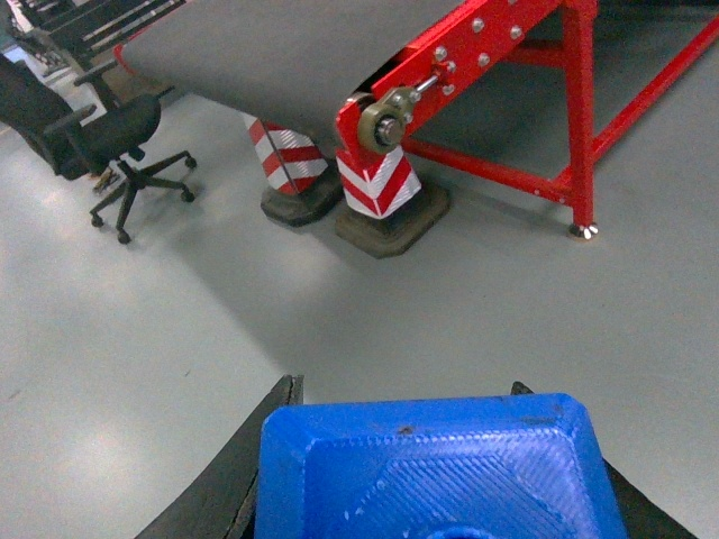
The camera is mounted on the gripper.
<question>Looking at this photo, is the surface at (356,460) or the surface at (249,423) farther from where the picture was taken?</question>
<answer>the surface at (249,423)</answer>
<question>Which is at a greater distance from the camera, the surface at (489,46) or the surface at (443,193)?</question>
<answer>the surface at (443,193)</answer>
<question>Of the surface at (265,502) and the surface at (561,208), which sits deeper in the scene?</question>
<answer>the surface at (561,208)</answer>
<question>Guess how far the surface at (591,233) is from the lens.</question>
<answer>134.3 cm</answer>
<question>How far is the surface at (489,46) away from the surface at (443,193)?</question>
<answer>89.2 cm</answer>
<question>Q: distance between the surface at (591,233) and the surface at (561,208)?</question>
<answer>16.0 cm</answer>
